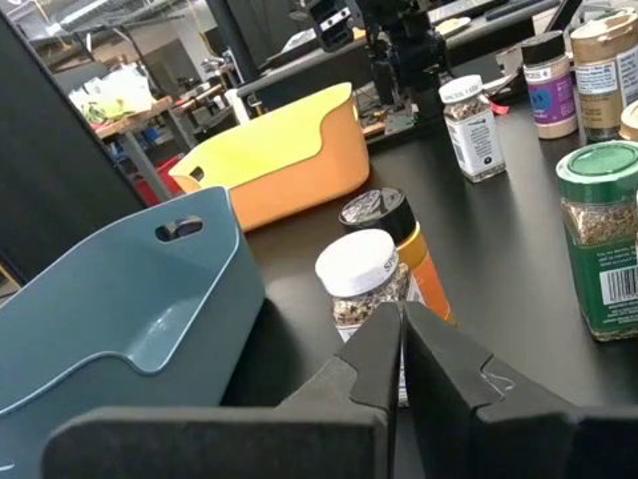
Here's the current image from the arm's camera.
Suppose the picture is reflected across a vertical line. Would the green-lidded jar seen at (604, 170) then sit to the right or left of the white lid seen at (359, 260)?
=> Left
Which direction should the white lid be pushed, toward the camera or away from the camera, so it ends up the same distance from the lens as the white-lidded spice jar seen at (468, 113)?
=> Away from the camera
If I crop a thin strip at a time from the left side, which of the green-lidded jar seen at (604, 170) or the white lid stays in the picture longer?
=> The green-lidded jar
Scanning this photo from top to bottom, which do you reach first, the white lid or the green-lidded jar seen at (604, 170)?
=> The green-lidded jar
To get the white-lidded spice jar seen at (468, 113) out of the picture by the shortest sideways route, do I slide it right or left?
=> Right
